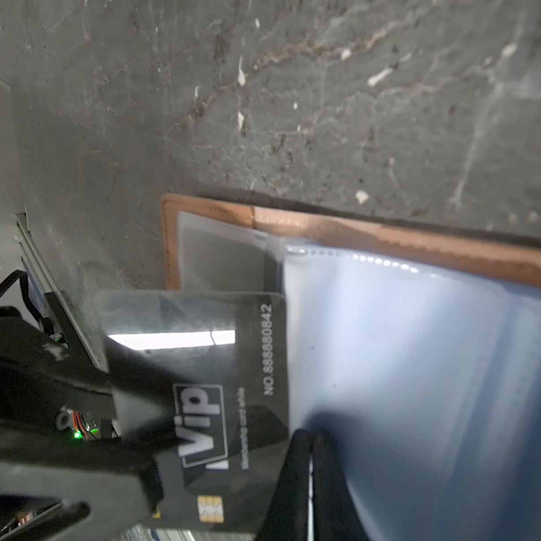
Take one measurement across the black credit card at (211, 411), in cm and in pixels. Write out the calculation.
Real size ≈ 5.2 cm
Endpoints: (116, 411), (287, 411)
Apparent size = 287 − 116 = 171 px
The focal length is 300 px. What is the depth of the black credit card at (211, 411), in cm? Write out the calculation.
Depth = focal length × real size / apparent size = 300 × 5.2 / 171 = 9.1 cm
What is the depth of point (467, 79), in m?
0.060
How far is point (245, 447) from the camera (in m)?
0.100
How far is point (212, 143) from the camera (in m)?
0.118
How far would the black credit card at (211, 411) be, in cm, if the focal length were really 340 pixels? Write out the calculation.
Depth = focal length × real size / apparent size = 340 × 5.2 / 171 = 10.3 cm
